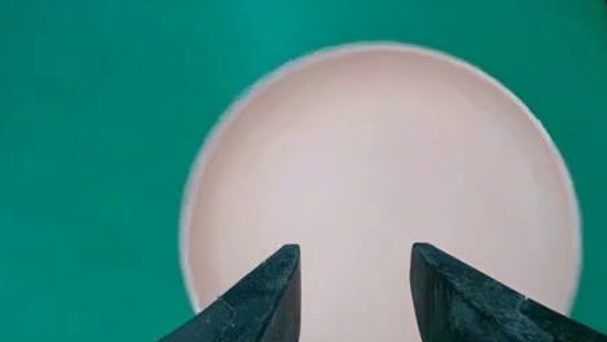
What's farther from the viewpoint: the spot at (166, 173) or the spot at (493, 164)?
The spot at (166, 173).
Judging from the image, how far is the spot at (0, 137) from the spot at (228, 125)?
17.5 cm.
What is the depth value of the spot at (369, 294)?
22.9 cm.
Please report the distance between the lens and the spot at (228, 125).
24.6 cm.
Depth to the spot at (0, 137), please.
30.3 cm.
What's the straight distance from the spot at (166, 173) over to the spot at (369, 294)?
14.4 cm.
